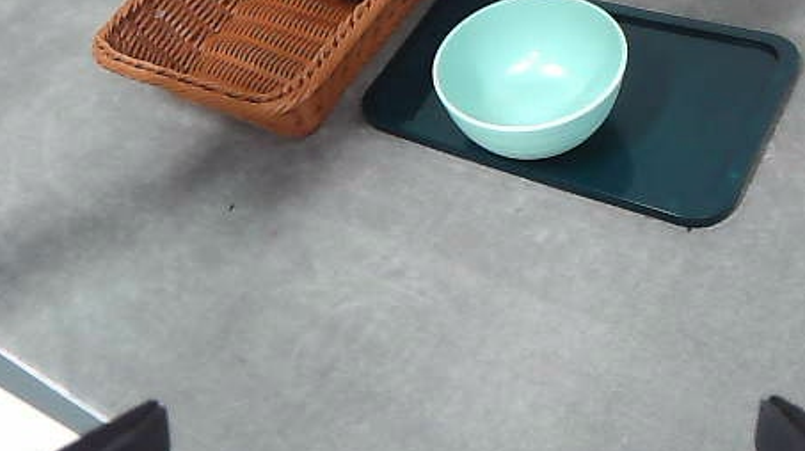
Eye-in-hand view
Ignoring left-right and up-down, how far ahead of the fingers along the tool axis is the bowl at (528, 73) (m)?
That'd be 0.44 meters.
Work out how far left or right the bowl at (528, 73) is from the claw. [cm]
5 centimeters right to line up with the bowl at (528, 73).
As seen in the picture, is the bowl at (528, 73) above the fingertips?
Yes.
